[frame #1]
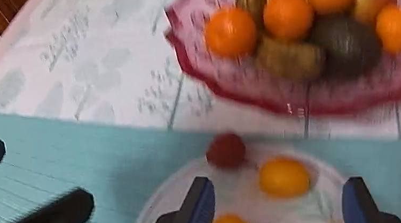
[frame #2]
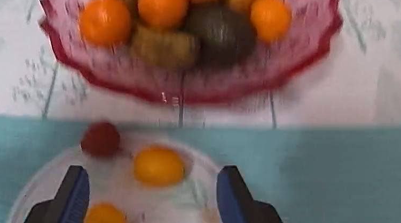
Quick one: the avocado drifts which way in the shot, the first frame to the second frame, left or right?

left

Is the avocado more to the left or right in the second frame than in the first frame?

left

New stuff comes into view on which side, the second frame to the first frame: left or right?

left

